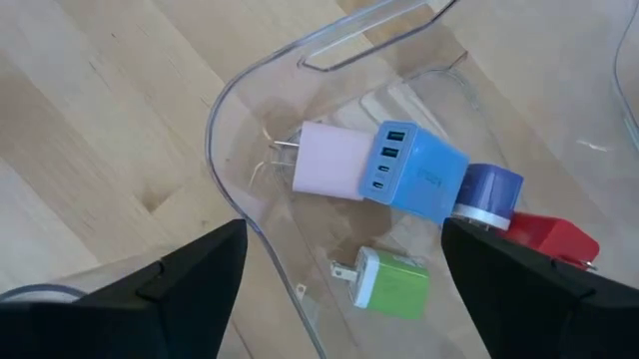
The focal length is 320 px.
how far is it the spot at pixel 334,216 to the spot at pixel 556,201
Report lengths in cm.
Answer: 15.5 centimetres
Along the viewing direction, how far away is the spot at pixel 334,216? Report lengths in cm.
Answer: 21.9 centimetres
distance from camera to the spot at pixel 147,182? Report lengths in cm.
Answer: 21.5 centimetres
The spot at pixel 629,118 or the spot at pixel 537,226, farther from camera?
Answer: the spot at pixel 629,118
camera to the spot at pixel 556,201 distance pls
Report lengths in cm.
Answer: 22.4 centimetres
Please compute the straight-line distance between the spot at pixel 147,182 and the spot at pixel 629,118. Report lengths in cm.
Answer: 33.5 centimetres
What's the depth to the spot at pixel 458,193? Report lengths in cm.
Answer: 19.7 centimetres
